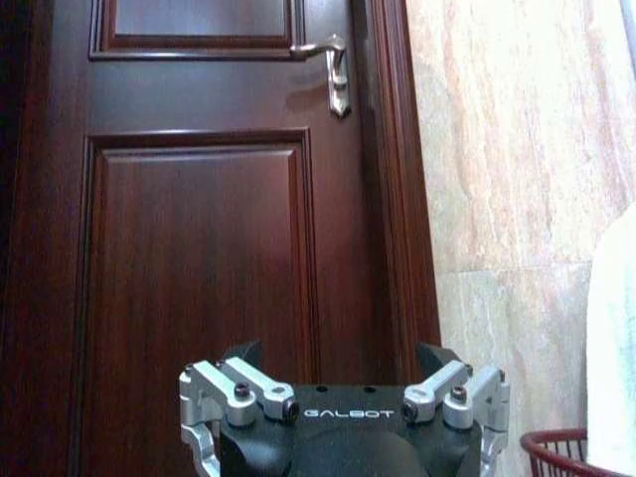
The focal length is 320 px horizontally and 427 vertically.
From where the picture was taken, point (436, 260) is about 0.59 m away.
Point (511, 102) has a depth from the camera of 0.65 m.
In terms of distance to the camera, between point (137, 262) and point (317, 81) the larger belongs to point (317, 81).
